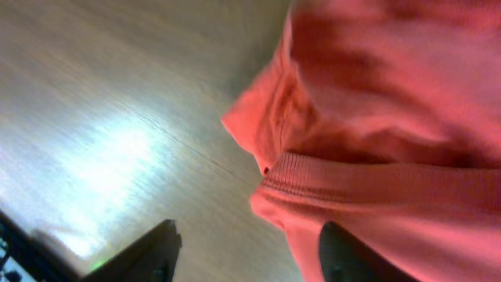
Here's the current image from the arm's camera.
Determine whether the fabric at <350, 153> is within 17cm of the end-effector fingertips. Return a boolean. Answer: True
